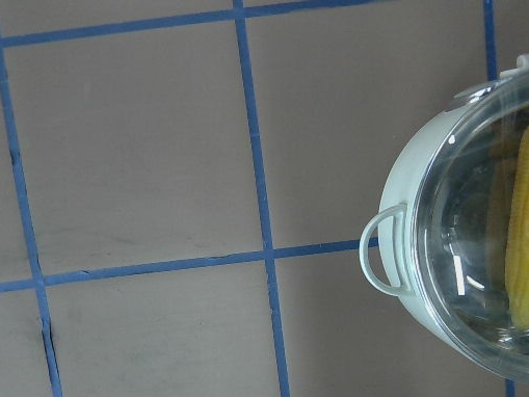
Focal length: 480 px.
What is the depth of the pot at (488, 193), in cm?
37.0
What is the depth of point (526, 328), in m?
0.430
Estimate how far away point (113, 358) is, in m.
0.507
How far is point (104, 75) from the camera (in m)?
0.474
